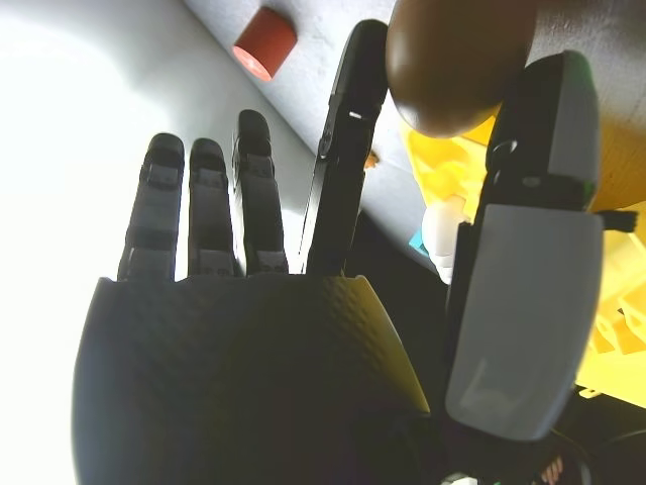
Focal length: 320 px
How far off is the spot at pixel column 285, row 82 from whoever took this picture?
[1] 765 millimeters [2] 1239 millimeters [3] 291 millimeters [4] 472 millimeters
3
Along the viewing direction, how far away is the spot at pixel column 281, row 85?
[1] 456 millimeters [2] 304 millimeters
2
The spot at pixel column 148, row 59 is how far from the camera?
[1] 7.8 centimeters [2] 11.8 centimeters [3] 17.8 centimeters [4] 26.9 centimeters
4
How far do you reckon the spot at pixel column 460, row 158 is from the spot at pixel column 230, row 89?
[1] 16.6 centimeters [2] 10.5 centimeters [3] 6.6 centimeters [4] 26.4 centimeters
4
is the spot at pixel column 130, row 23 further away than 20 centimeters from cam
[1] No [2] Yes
2
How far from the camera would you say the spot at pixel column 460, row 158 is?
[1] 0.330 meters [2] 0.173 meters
2
